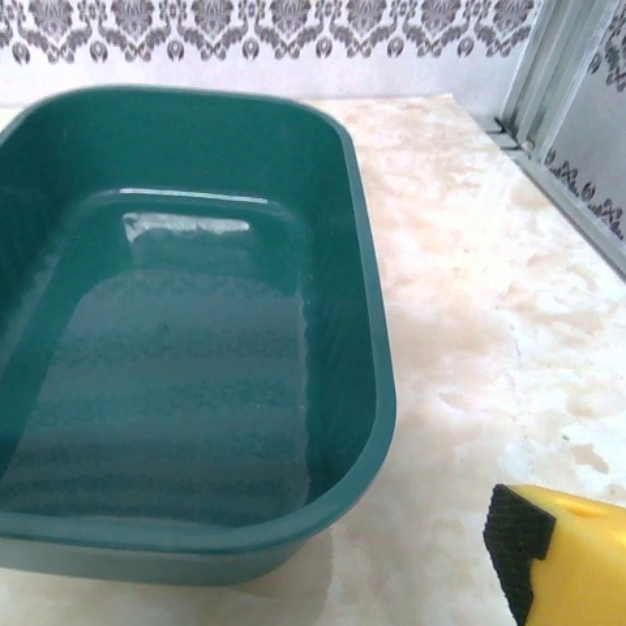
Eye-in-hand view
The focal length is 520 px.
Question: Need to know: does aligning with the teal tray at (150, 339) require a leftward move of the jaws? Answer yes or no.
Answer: Yes

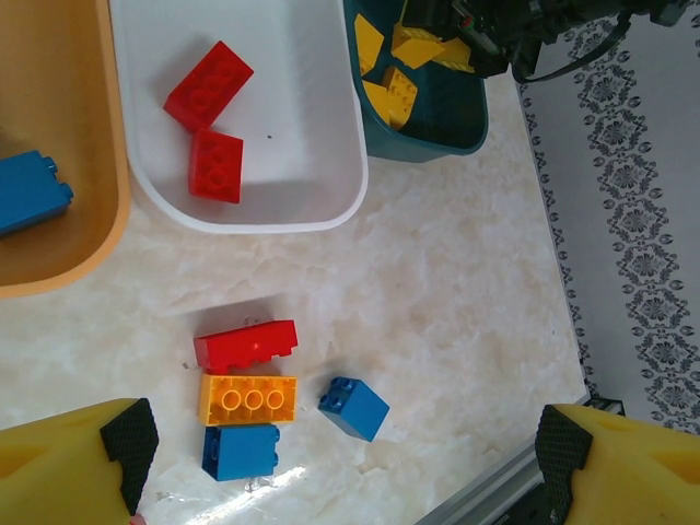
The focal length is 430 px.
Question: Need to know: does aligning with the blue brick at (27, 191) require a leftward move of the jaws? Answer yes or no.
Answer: Yes

